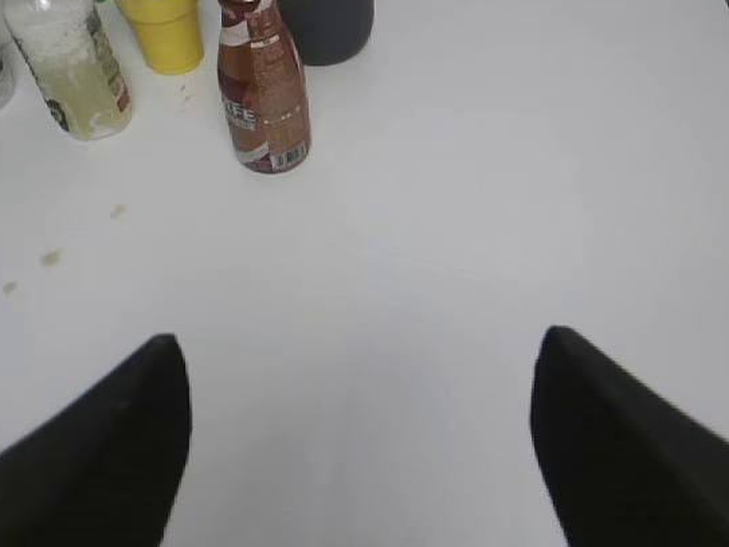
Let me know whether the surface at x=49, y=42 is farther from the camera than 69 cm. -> Nope.
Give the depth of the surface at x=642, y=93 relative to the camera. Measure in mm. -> That's 498 mm.
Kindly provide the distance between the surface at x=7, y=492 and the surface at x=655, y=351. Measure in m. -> The distance is about 0.365 m.
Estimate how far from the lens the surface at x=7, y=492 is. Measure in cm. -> Its depth is about 7.4 cm.
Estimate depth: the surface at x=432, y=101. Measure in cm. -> 50.0 cm or so.
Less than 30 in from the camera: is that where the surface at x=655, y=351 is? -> Yep.
